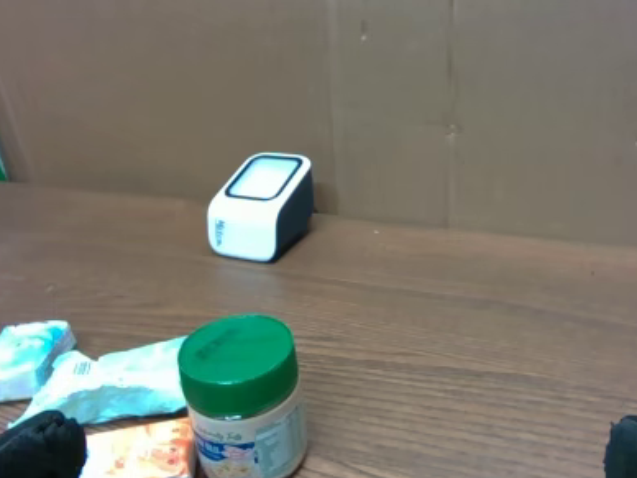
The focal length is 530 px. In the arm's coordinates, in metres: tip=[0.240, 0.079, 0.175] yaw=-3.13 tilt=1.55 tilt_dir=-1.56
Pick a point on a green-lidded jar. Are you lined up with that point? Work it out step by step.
Green-lidded jar: at (237, 357)
Going straight down, the gripper lands: below the image
Gap right in the image ≈ -0.070 m
Gap up in the image ≈ 0.168 m
Image right, in the arm's axes = (cos(yaw), sin(yaw)) = (cos(-3.13), sin(-3.13)) = (-1.000, -0.012)
Image up, in the arm's axes = (-sin(yaw), cos(yaw)) = (0.012, -1.000)
Move = gap right · image right + gap up · image up = -0.070 · (-1.000, -0.012) + 0.168 · (0.012, -1.000) = (0.072, -0.167) m
Target = tip + move = (0.240, 0.079) + (0.072, -0.167) = (0.312, -0.088) m
Distance to move = √(0.072² + (-0.167)²) = 0.182 m
Lined up (within 0.02 m)? 0.182 ≥ 0.02, so no
